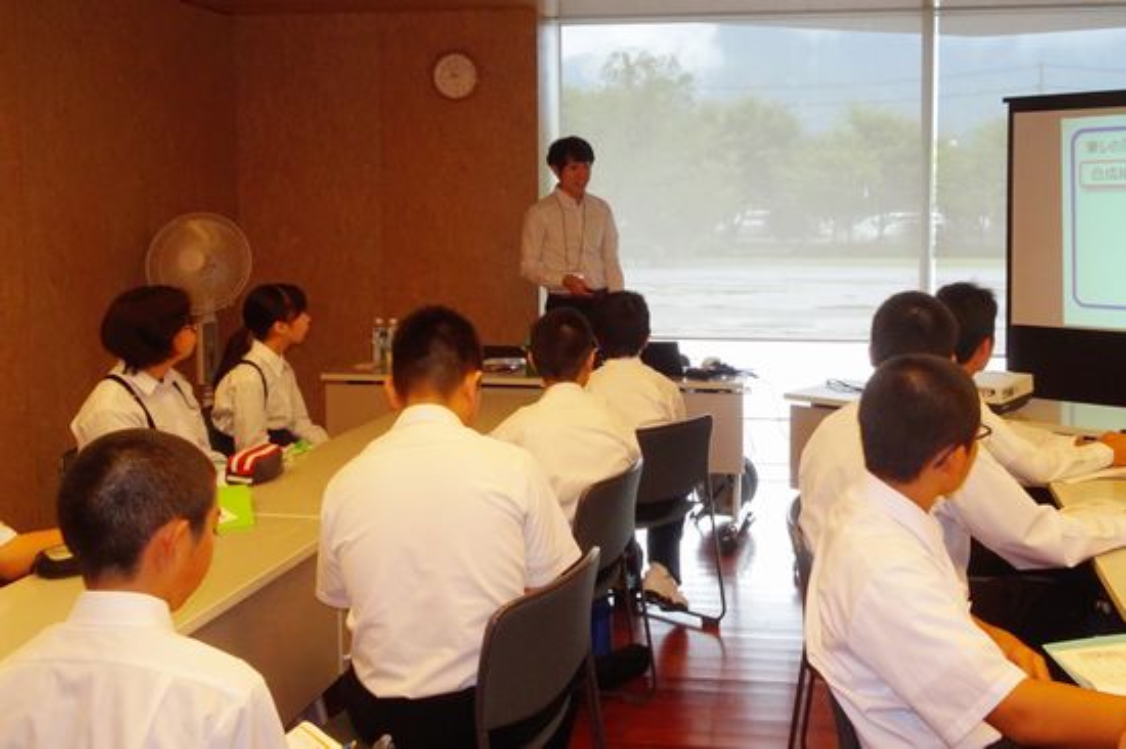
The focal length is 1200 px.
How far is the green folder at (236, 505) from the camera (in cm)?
284.4
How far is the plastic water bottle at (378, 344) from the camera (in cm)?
600.4
